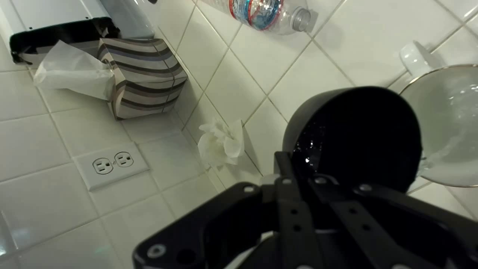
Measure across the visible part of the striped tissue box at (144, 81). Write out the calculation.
True span ≈ 14.9 cm
Edge pixels: (137, 39), (150, 113)
Span in pixels = √((150 - 137)² + (113 - 39)²) = 75 px
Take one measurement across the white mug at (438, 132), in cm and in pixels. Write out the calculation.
True span ≈ 9.7 cm
Edge pixels: (438, 60), (438, 183)
Span in pixels = 183 - 60 = 123 px
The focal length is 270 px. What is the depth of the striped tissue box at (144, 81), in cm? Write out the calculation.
Depth = focal length · true span / span in pixels = 270 · 14.9 / 75 = 53.6 cm
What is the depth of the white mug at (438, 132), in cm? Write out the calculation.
Depth = focal length · true span / span in pixels = 270 · 9.7 / 123 = 21.3 cm
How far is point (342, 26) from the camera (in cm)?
33.7
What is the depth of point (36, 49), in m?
0.498
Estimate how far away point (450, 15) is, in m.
0.267
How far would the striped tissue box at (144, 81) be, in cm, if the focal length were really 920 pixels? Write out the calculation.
Depth = focal length · true span / span in pixels = 920 · 14.9 / 75 = 182.8 cm
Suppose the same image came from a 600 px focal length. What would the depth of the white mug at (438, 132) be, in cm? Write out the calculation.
Depth = focal length · true span / span in pixels = 600 · 9.7 / 123 = 47.3 cm
